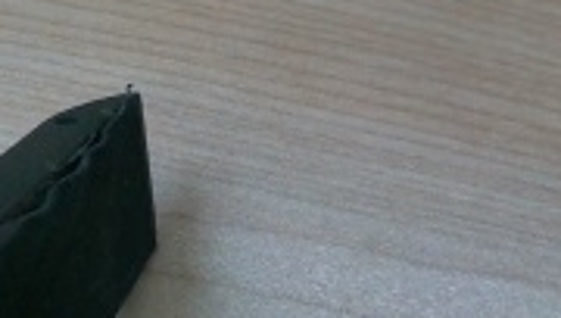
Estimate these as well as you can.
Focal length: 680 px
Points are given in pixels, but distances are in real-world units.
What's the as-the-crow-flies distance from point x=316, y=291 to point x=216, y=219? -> 19 mm
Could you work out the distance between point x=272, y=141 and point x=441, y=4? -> 38 mm
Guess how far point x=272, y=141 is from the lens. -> 109 mm
